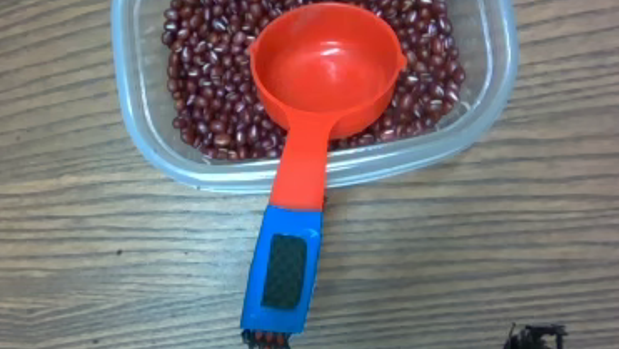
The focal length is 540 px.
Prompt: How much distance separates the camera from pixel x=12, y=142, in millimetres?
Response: Approx. 294 millimetres.

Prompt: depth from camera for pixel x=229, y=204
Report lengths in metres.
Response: Approx. 0.289 metres.

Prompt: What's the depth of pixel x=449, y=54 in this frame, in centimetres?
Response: Approx. 25.3 centimetres.

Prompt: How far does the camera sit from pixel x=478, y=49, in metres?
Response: Approx. 0.230 metres.

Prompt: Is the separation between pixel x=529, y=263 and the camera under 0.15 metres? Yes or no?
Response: No.

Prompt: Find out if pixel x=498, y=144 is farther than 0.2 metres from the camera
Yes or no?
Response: Yes.

